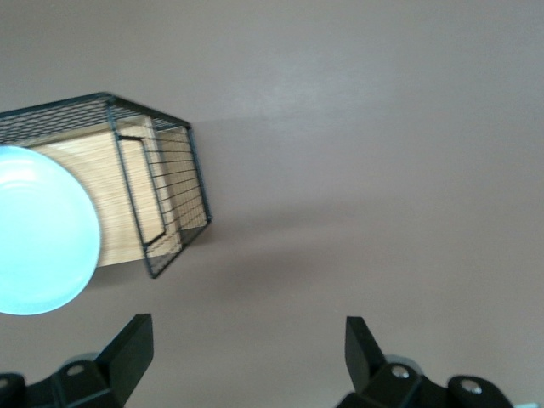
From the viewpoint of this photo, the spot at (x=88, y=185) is 361 millimetres away.
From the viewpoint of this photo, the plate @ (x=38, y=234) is 367 millimetres away.
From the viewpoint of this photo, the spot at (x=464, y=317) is 546 millimetres away.
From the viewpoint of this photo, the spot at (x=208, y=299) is 552 millimetres away.
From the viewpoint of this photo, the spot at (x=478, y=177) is 508 millimetres away.
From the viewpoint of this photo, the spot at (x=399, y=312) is 548 millimetres away.
